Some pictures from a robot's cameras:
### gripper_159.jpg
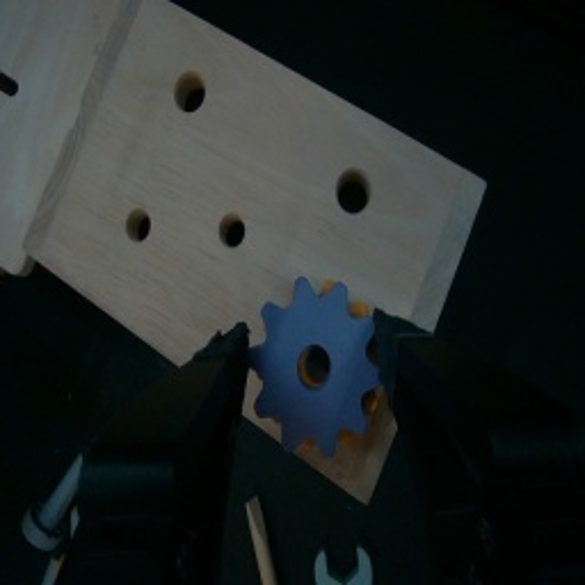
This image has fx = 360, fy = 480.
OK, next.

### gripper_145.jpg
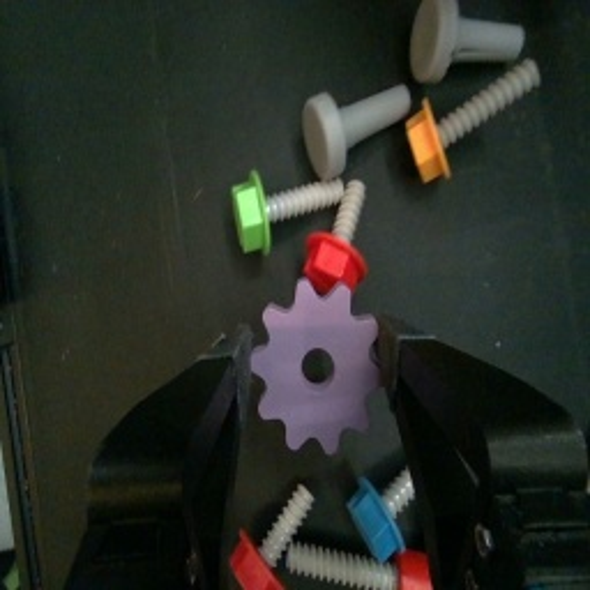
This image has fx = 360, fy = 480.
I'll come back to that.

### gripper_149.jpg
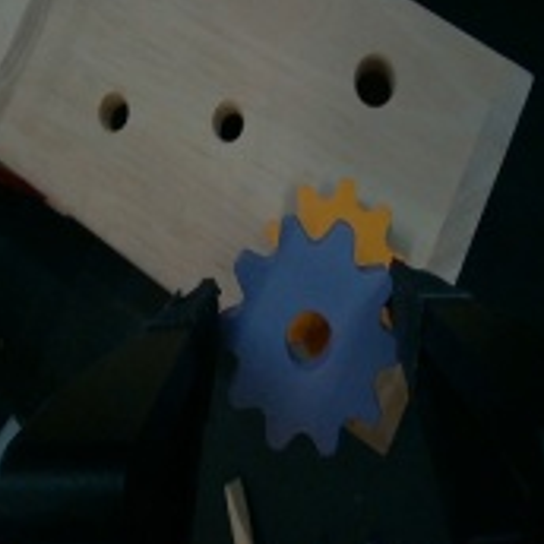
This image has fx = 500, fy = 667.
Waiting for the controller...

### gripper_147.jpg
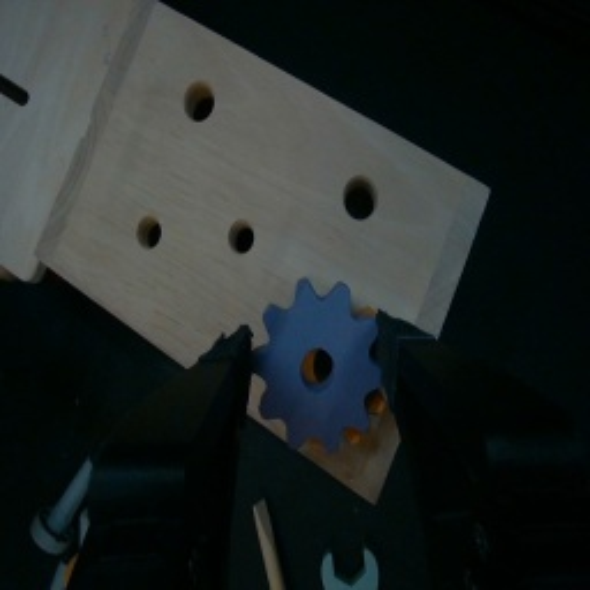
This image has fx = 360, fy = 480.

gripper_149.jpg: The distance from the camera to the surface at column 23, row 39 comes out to 0.219 m.
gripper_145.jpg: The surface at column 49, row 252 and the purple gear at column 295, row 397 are 0.167 m apart.
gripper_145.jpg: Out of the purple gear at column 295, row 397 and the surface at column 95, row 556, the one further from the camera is the purple gear at column 295, row 397.
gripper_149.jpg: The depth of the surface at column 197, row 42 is 0.206 m.
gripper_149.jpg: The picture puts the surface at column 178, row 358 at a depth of 0.101 m.
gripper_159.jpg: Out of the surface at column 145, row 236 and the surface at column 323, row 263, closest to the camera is the surface at column 323, row 263.
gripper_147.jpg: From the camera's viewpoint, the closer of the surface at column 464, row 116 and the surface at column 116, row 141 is the surface at column 116, row 141.
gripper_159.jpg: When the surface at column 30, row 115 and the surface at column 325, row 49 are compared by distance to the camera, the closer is the surface at column 30, row 115.
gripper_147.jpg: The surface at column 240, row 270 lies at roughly 0.182 m from the camera.
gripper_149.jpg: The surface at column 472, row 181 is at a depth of 0.188 m.
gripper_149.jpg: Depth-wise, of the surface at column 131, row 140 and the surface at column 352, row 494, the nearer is the surface at column 131, row 140.
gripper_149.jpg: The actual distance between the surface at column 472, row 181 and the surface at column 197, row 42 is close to 0.119 m.
